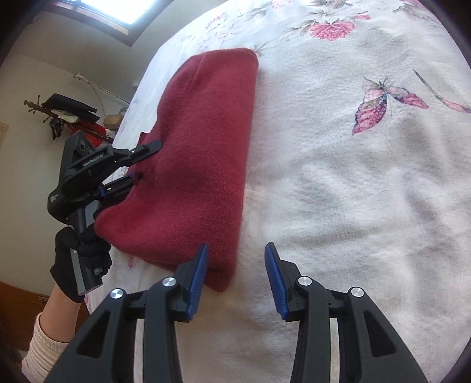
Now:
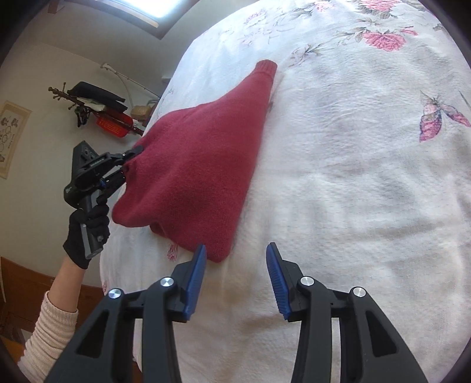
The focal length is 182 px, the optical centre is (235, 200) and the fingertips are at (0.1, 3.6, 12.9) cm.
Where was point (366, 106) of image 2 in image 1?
[295, 103]
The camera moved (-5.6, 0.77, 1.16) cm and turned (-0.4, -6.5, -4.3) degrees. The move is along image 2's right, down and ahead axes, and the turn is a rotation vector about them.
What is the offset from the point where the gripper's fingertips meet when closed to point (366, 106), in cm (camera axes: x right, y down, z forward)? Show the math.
In image 1: (295, 103)
Lens distortion: too large to triangulate
Depth: about 13.7 cm
Right of the camera: about 14.1 cm
Down from the camera: about -10.2 cm
Offset = (right, down, depth) - fingertips = (14.1, -10.2, 13.7) - (0.1, 3.6, 12.9) = (14.0, -13.8, 0.8) cm
If I closed now, would that point be between the fingertips? no
